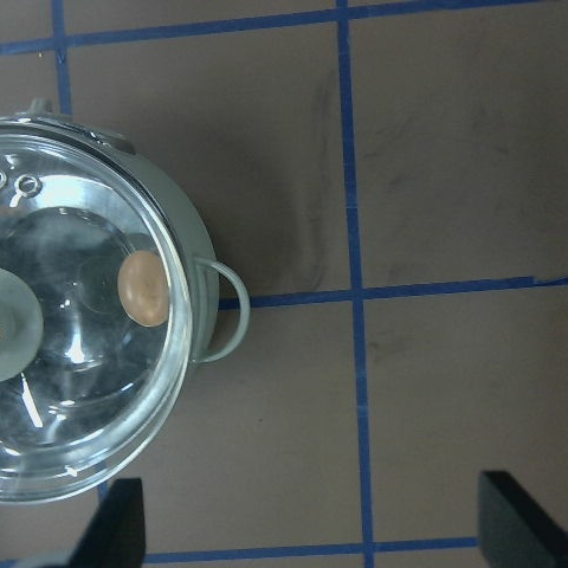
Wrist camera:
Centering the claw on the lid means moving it 15 centimeters left and 3 centimeters up.
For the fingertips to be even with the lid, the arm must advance 17 centimeters.
